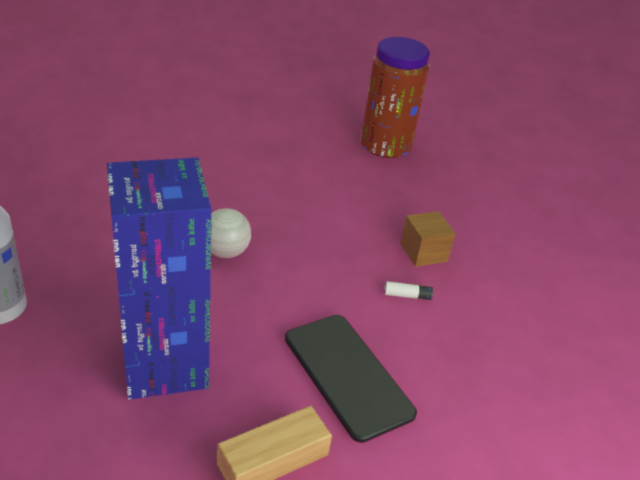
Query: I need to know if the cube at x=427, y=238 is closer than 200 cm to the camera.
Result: Yes
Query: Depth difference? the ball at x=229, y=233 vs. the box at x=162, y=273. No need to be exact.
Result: Roughly 21 cm.
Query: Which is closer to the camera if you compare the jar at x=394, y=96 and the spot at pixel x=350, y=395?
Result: Looks like the spot at pixel x=350, y=395.
